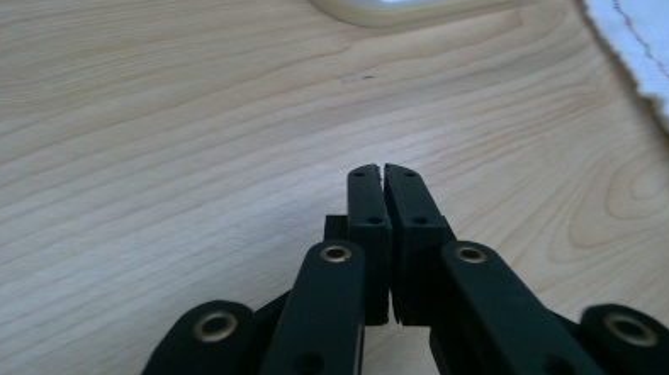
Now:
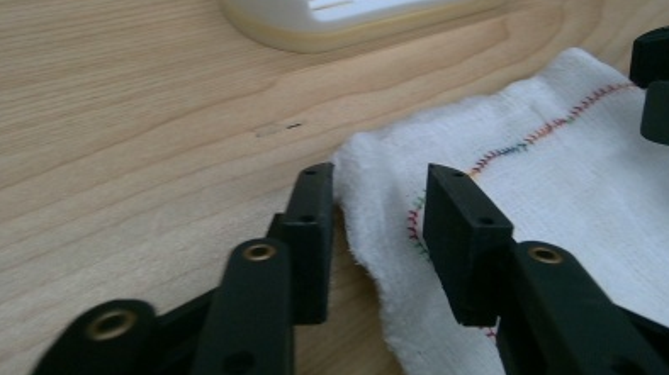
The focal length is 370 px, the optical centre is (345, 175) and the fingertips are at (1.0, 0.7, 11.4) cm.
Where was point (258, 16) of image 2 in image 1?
out of view
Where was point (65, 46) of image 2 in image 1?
[197, 13]
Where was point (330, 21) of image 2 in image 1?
[391, 2]
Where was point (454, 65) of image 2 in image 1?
[480, 42]
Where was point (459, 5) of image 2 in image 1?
out of view
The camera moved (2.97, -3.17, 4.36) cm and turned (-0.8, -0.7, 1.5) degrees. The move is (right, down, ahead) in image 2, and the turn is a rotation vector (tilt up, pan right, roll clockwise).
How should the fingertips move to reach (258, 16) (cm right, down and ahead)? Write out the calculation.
Same point in image 1: out of view, so can't triangulate
Depth by eye ≈ 14.0 cm
Right of the camera = (x - centre x) · depth / focal length = (258 - 345) · 14.0 / 370 = -3.3 cm
Down from the camera = (y - centre y) · depth / focal length = (16 - 175) · 14.0 / 370 = -6.0 cm
From the fingertips = (right, down, depth) - fingertips = (-3.3, -6.0, 14.0) - (1.0, 0.7, 11.4) = (-4.3, -6.7, 2.6) cm
Between the fingers? no
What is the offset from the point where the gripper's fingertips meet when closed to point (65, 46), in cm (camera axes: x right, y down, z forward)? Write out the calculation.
Same point in image 1: (197, 13)
Lens distortion: small
With the camera's turn undone = (197, 13) rotated by (0.8, 0.7, -1.5) degrees = (197, 12)
Disparity in x = 197 - 65 = 132 px
Pixels from centre = 197 - 345 = -148 px
Depth = (focal length · move right - pixels from centre · move ahead) / disparity = (370 · 2.97 - (-148) · 4.36) / 132 = (1098.9 - (-645.28)) / 132 = 1744.18 / 132 = 13.2 cm
Right of the camera = (x - centre x) · depth / focal length = (65 - 345) · 13.2 / 370 = -10.0 cm
Down from the camera = (y - centre y) · depth / focal length = (46 - 175) · 13.2 / 370 = -4.6 cm
From the fingertips = (right, down, depth) - fingertips = (-10.0, -4.6, 13.2) - (1.0, 0.7, 11.4) = (-11.0, -5.3, 1.8) cm
Between the fingers? no
